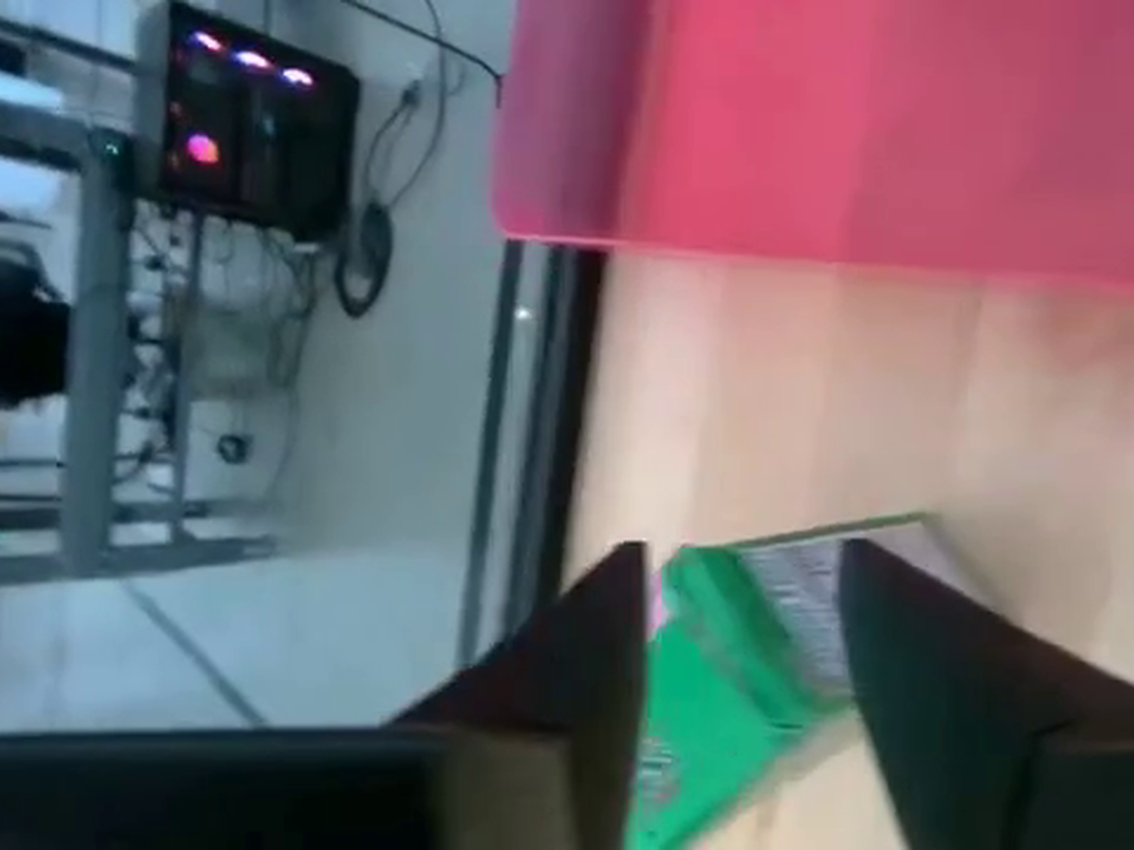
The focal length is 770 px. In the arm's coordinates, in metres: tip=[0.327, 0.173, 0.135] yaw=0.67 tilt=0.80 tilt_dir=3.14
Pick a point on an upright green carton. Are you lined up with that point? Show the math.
Upright green carton: pixel (724, 674)
Where the gripper would land if it went straight down: (1012, 541)
Gap right in the image ~ -0.019 m
Gap up in the image ~ -0.021 m
Image right, in the arm's axes = (cos(yaw), sin(yaw)) = (cos(0.67), sin(0.67)) = (0.784, 0.621)
Image up, in the arm's axes = (-sin(yaw), cos(yaw)) = (-0.621, 0.784)
Move = gap right * image right + gap up * image up = -0.019 * (0.784, 0.621) + (-0.021) * (-0.621, 0.784) = (-0.002, -0.028) m
Target = tip + move = (0.327, 0.173) + (-0.002, -0.028) = (0.325, 0.145) m
Length of the move = sqrt((-0.002)**2 + (-0.028)**2) = 0.028 m
Lined up (within 0.02 m)? 0.028 >= 0.02, so no
